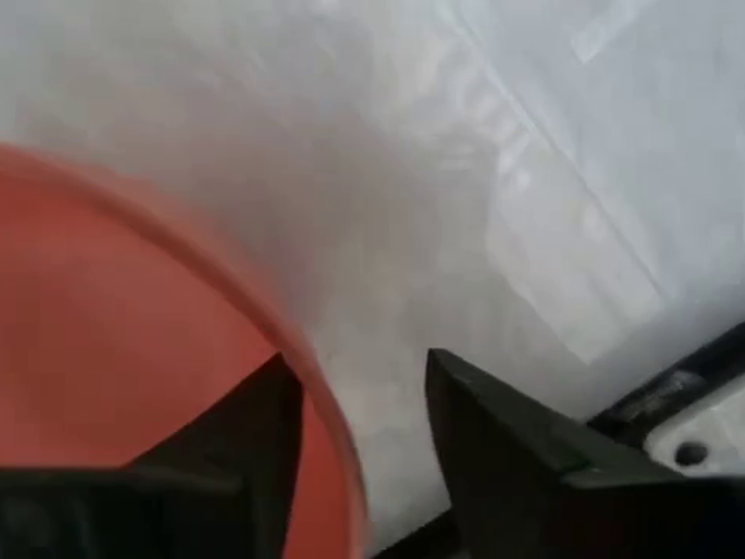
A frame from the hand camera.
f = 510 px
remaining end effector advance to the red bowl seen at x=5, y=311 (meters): 0.025
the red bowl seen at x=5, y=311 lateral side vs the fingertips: left
